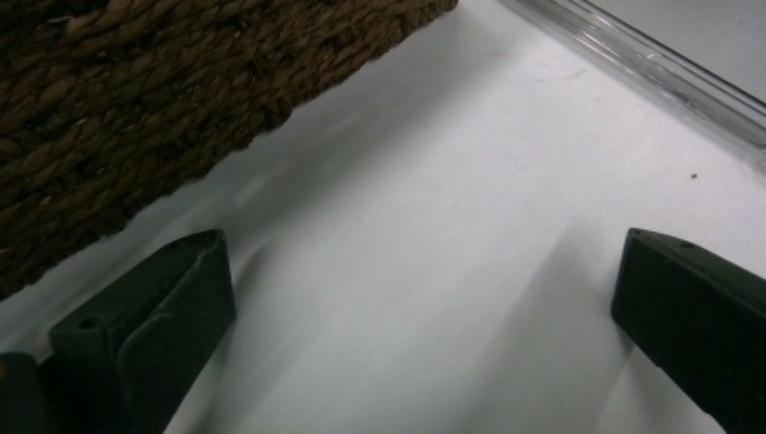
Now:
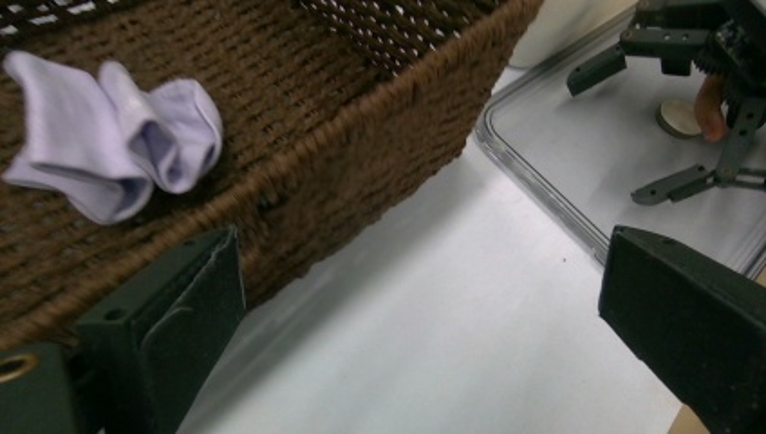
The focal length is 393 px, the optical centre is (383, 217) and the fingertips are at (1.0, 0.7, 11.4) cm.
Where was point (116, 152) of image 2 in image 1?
out of view
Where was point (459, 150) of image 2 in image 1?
[455, 2]
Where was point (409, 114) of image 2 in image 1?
out of view
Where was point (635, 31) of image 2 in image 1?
out of view
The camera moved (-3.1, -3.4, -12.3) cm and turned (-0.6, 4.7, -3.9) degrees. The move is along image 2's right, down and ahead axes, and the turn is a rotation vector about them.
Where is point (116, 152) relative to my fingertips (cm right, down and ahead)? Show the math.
Same point in image 1: out of view, so can't triangulate
Estimated depth ≈ 19.3 cm
Right of the camera ≈ -13.3 cm
Down from the camera ≈ -3.2 cm
From the fingertips = (right, down, depth) − fingertips = (-13.3, -3.2, 19.3) − (1.0, 0.7, 11.4) = (-14.3, -3.9, 7.9) cm
Between the fingers? no
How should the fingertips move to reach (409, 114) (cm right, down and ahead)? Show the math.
Same point in image 1: out of view, so can't triangulate
Estimated depth ≈ 15.1 cm
Right of the camera = (x − centre x) × depth ÷ focal length = (409 − 383) × 15.1 ÷ 393 = 1.0 cm
Down from the camera = (y − centre y) × depth ÷ focal length = (114 − 217) × 15.1 ÷ 393 = -4.0 cm
From the fingertips = (right, down, depth) − fingertips = (1.0, -4.0, 15.1) − (1.0, 0.7, 11.4) = (0.0, -4.7, 3.7) cm
Between the fingers? no
